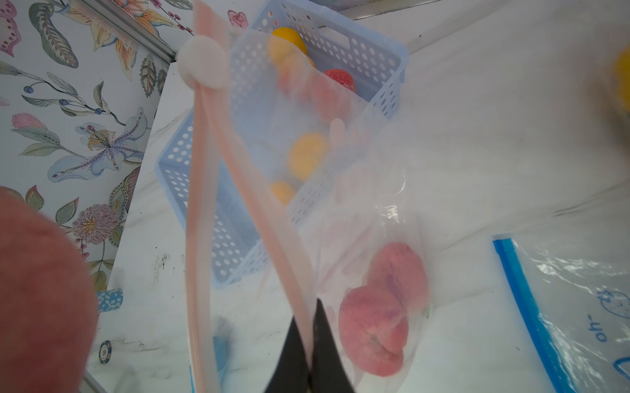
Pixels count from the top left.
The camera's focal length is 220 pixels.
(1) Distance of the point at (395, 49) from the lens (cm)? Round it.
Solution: Around 24cm
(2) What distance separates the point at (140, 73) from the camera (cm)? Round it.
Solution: Around 58cm
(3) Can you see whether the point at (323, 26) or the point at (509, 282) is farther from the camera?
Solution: The point at (323, 26)
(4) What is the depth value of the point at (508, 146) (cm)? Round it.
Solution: Around 24cm
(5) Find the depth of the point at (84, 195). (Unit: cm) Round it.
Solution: Around 51cm
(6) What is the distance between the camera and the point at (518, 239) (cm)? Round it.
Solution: Around 22cm
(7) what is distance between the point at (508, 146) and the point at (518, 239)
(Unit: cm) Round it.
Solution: Around 9cm
